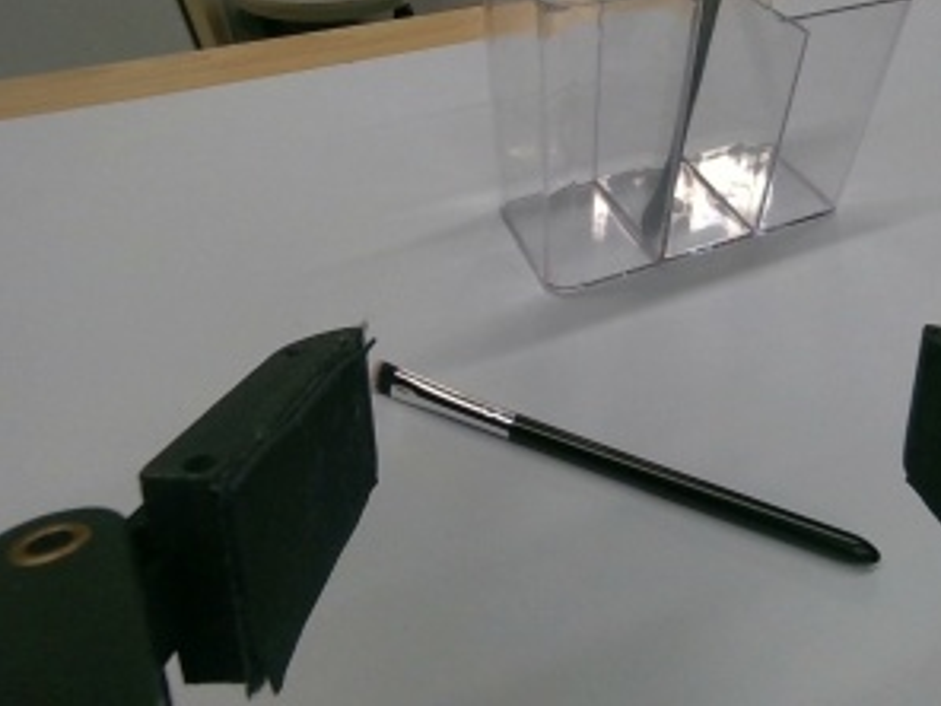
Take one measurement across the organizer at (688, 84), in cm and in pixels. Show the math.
Actual size ≈ 12.9 cm
Edges: (497, 117), (866, 117)
Size in the image = 866 - 497 = 369 px
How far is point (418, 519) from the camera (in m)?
0.183
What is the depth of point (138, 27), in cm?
117.6
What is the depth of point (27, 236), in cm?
26.3
